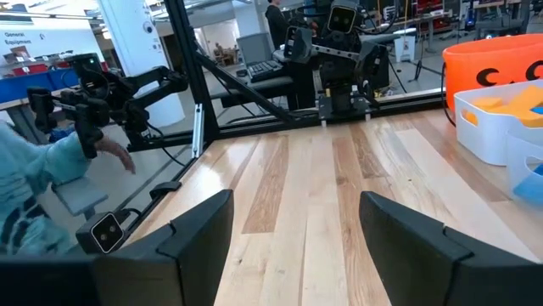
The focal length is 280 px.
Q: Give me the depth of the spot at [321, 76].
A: 65.7 cm
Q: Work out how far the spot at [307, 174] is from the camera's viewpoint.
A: 49.2 cm
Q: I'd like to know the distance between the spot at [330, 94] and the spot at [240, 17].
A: 415.9 cm
